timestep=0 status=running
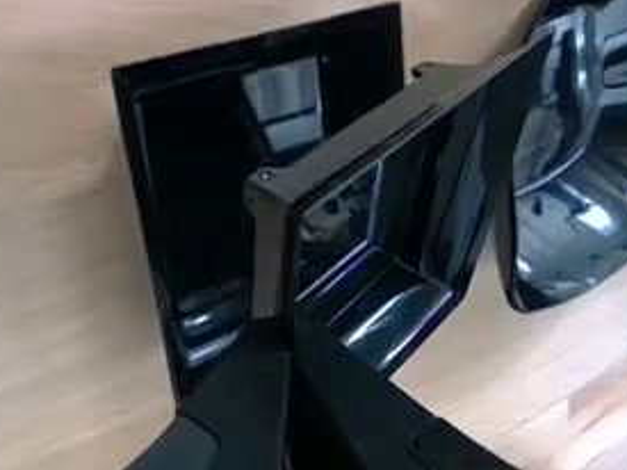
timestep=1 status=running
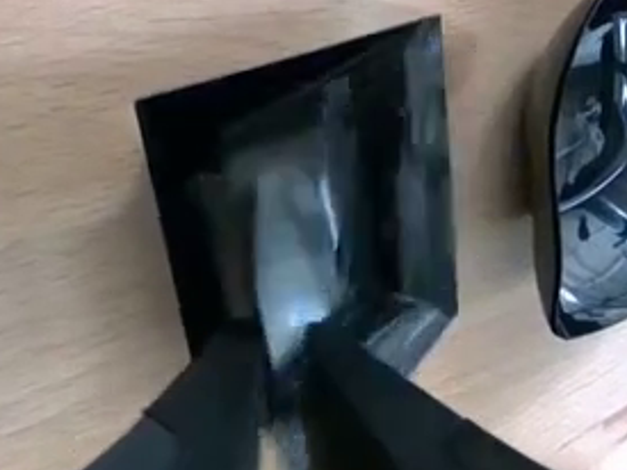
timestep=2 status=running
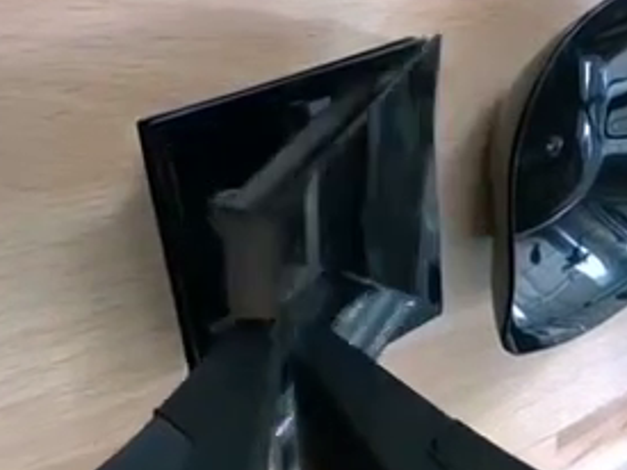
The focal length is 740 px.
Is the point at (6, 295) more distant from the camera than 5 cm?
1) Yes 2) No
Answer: 1
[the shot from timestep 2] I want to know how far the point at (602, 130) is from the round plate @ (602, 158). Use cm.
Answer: 0.9 cm
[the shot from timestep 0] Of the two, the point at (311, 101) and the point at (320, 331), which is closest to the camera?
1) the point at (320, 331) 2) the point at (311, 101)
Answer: 1
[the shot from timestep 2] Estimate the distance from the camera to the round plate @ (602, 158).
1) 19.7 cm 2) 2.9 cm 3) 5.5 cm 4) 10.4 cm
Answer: 1
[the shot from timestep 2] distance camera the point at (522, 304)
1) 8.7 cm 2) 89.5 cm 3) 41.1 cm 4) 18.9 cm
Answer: 4
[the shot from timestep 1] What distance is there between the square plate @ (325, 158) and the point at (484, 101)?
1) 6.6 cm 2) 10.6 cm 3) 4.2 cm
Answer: 1
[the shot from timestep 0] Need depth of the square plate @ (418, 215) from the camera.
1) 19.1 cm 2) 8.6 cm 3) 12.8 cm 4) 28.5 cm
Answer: 3
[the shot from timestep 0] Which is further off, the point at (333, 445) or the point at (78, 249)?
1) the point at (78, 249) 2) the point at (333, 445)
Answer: 1
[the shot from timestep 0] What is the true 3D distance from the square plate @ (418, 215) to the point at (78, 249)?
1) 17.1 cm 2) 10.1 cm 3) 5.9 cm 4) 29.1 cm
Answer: 3
